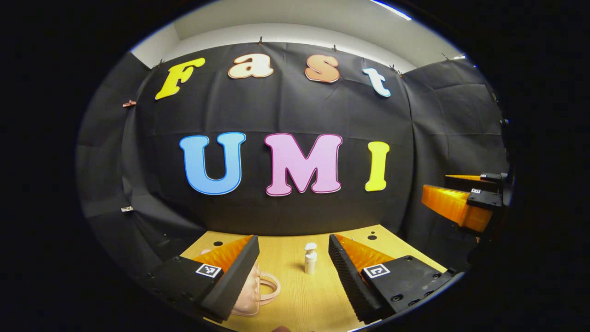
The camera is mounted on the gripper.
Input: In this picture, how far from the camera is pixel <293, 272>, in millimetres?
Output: 475 mm
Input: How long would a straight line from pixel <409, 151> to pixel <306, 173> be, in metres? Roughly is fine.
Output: 0.72 m
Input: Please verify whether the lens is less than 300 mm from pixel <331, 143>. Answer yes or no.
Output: no
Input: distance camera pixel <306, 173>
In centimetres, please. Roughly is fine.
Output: 70 cm
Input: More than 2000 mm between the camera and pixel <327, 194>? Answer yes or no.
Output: no
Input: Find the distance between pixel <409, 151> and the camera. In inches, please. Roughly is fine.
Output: 31 in
